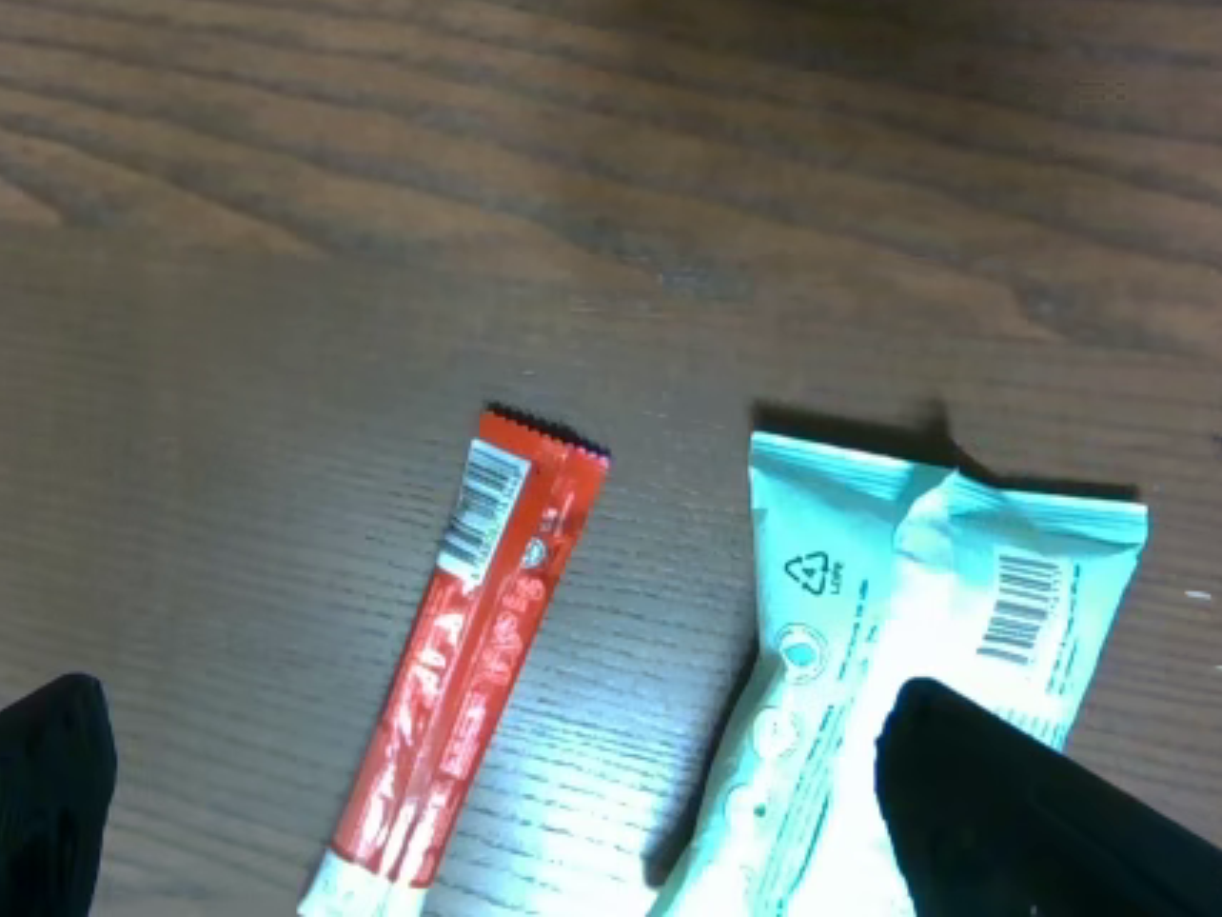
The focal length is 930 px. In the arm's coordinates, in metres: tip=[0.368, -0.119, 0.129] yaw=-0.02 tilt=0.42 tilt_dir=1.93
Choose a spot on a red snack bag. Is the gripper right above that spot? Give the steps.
Red snack bag: at (532, 475)
Spot straight below the gripper: (570, 505)
Error right in the image ≈ -0.009 m
Error up in the image ≈ 0.008 m
Image right, in the arm's axes = (cos(yaw), sin(yaw)) = (cos(-0.02), sin(-0.02)) = (1.000, -0.020)
Image up, in the arm's axes = (-sin(yaw), cos(yaw)) = (0.020, 1.000)
Move = error right × image right + error up × image up = -0.009 × (1.000, -0.020) + 0.008 × (0.020, 1.000) = (-0.009, 0.008) m
Goal = tip + move = (0.368, -0.119) + (-0.009, 0.008) = (0.359, -0.111) m
Length of the move = √((-0.009)² + 0.008²) = 0.012 m
Lined up (within 0.02 m)? 0.012 < 0.02, so yes
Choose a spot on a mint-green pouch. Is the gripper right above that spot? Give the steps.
Mint-green pouch: at (946, 578)
Spot straight below the gripper: (570, 505)
Error right in the image ≈ 0.081 m
Error up in the image ≈ -0.008 m
Image right, in the arm's axes = (cos(yaw), sin(yaw)) = (cos(-0.02), sin(-0.02)) = (1.000, -0.020)
Image up, in the arm's axes = (-sin(yaw), cos(yaw)) = (0.020, 1.000)
Move = error right × image right + error up × image up = 0.081 × (1.000, -0.020) + (-0.008) × (0.020, 1.000) = (0.081, -0.010) m
Goal = tip + move = (0.368, -0.119) + (0.081, -0.010) = (0.449, -0.129) m
Length of the move = √(0.081² + (-0.010)²) = 0.082 m
Lined up (within 0.02 m)? 0.082 ≥ 0.02, so no
